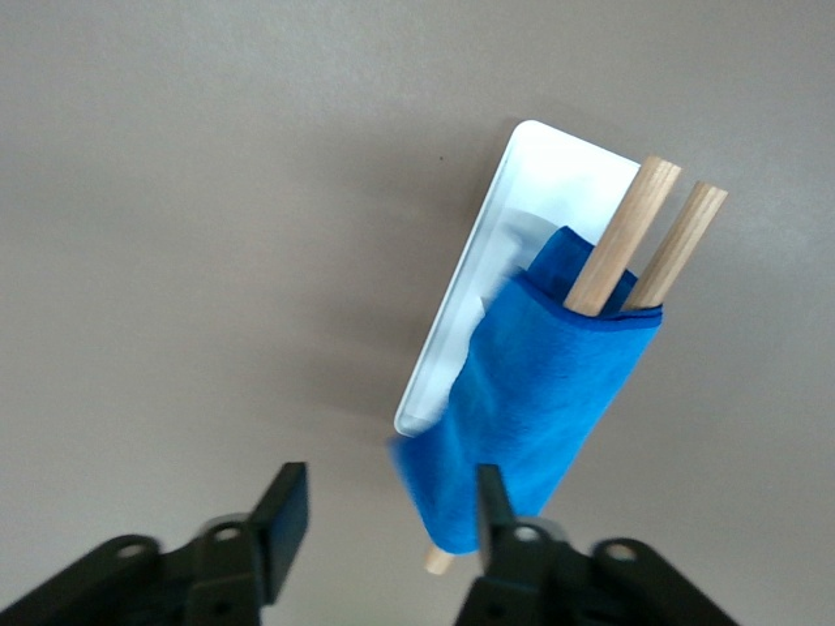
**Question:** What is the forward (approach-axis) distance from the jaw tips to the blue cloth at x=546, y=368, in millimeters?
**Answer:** 65 millimeters

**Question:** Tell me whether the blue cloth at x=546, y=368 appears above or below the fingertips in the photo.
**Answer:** above

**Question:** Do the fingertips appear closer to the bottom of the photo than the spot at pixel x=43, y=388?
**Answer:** yes

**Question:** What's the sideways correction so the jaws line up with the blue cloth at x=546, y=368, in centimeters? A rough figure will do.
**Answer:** right 7 centimeters

